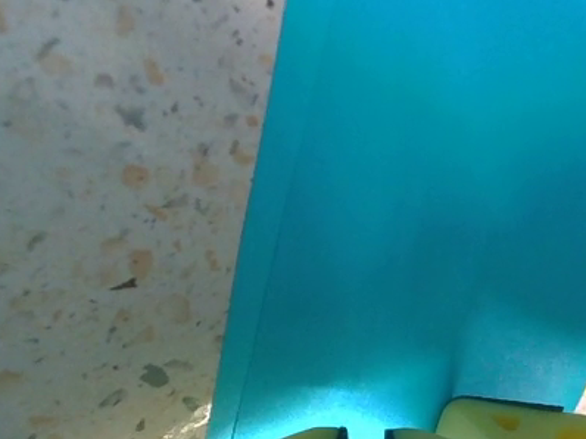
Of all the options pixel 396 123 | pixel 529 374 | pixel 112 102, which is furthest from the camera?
pixel 529 374

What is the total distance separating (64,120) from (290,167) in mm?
29

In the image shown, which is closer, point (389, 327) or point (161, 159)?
point (161, 159)

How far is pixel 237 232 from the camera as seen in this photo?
79 mm

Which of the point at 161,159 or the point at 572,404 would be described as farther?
the point at 572,404

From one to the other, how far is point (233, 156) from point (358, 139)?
19mm

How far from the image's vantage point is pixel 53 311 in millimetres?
67

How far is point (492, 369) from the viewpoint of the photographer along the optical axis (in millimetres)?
109

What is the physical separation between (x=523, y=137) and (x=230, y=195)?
0.163 feet

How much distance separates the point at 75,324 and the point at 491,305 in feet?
0.233

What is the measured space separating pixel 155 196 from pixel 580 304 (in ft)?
0.279

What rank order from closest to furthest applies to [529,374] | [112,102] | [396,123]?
[112,102] → [396,123] → [529,374]

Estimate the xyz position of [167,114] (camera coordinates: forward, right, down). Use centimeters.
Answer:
(6.6, -1.4, -1.2)

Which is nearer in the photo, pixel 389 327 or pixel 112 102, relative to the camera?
pixel 112 102

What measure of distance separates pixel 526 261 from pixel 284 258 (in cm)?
4.7

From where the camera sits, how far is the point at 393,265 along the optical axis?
0.304 feet

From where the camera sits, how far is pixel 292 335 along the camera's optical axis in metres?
0.091

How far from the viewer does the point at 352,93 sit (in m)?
0.078

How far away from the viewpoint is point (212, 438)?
0.093 m

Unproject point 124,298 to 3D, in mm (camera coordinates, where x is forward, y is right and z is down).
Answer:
(72, -20, 10)

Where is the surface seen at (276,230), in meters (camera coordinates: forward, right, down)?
(0.082, -0.002, 0.002)

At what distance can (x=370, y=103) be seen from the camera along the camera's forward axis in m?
0.079

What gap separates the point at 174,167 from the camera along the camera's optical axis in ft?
0.227
